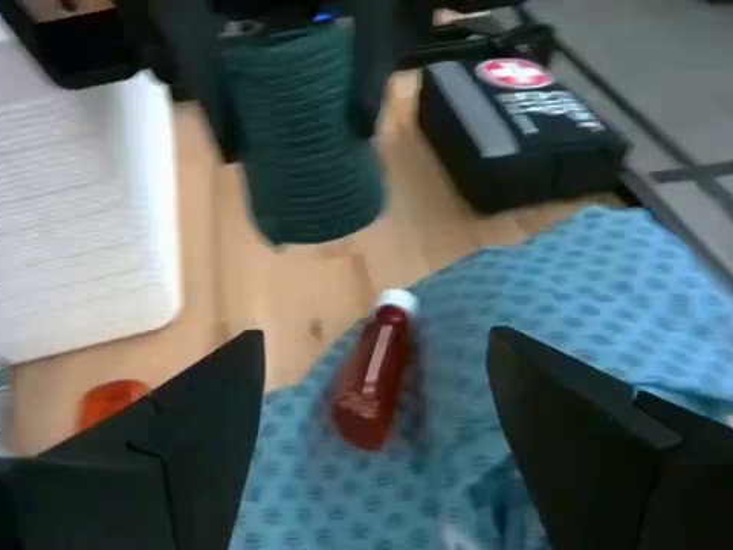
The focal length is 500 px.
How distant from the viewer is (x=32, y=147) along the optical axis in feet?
0.727

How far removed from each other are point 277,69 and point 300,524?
0.226 metres

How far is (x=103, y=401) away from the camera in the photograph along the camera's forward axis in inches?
11.36

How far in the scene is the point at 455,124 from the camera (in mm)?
434

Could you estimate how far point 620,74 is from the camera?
234.3cm

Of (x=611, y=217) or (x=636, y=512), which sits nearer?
(x=636, y=512)

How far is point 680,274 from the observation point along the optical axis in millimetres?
283

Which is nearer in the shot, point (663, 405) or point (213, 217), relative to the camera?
point (663, 405)

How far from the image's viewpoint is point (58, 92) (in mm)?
208

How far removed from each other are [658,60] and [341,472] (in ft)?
9.162

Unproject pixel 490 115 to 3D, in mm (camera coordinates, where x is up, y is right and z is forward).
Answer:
(133, 103, 418)

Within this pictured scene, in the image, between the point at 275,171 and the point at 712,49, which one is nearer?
the point at 275,171

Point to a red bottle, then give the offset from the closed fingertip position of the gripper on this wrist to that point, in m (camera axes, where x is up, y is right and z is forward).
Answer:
(371,375), offset (-0.039, -0.002, 0.173)

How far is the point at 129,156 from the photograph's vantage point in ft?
0.842

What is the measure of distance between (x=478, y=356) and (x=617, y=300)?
82mm

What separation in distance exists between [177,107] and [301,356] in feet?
1.278

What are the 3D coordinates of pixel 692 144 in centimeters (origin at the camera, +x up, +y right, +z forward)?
(50.1, 124.9, 195.4)

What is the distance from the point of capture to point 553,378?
82 mm
